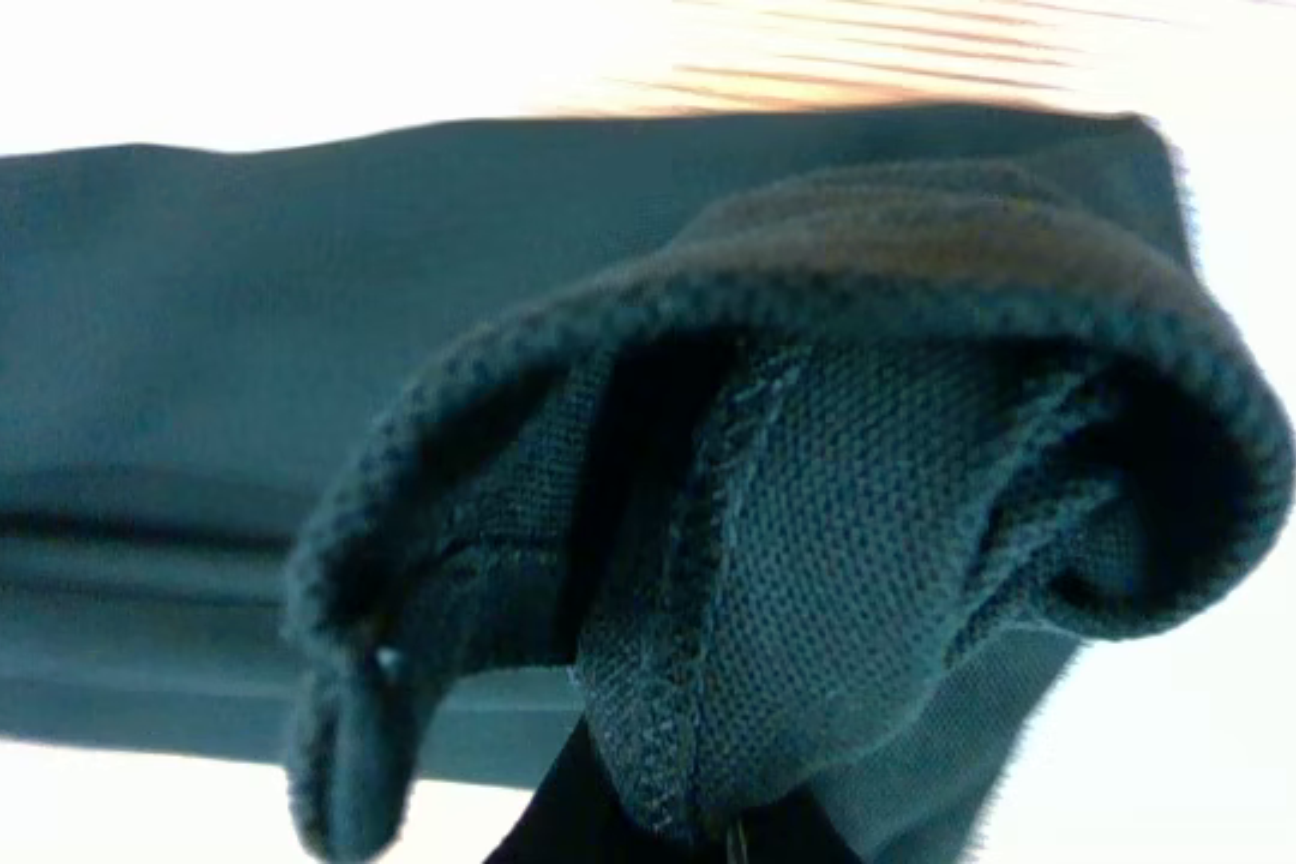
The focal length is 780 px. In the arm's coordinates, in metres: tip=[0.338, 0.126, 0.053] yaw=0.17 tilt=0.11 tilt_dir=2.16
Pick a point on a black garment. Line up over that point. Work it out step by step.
Black garment: pixel (829, 440)
Spot straight below the gripper: (681, 502)
Gap right in the picture ≈ 0.017 m
Gap up in the picture ≈ 0.038 m
Picture right, in the arm's axes = (cos(yaw), sin(yaw)) = (cos(0.17), sin(0.17)) = (0.986, 0.169)
Picture up, in the arm's axes = (-sin(yaw), cos(yaw)) = (-0.169, 0.986)
Move = gap right × picture right + gap up × picture up = 0.017 × (0.986, 0.169) + 0.038 × (-0.169, 0.986) = (0.010, 0.040) m
Target = tip + move = (0.338, 0.126) + (0.010, 0.040) = (0.348, 0.166) m
Distance to move = √(0.010² + 0.040²) = 0.041 m
Lined up before moving (within 0.02 m)? 0.041 ≥ 0.02, so no
